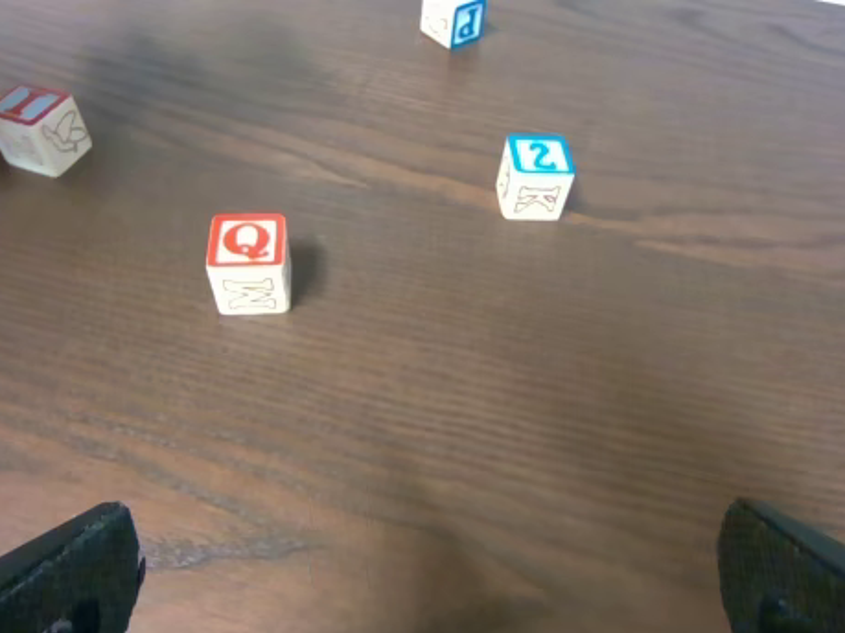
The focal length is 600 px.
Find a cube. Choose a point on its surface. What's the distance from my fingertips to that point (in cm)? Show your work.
Where the fingertips would meet: pixel (418, 547), depth ≈ 9.5 cm
Cube: pixel (247, 265), depth ≈ 23.4 cm
Forward = object depth - fingertip depth = 23.4 - 9.5 = 13.9 cm
Right of the fingertips ≈ -6.7 cm
Down from the fingertips ≈ -5.9 cm
Distance = sqrt(forward^2 + right^2 + down^2) = sqrt(13.9^2 + (-6.7)^2 + (-5.9)^2) = 16.5 cm
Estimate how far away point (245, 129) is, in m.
0.33
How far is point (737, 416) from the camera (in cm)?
24.7
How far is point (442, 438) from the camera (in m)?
0.23
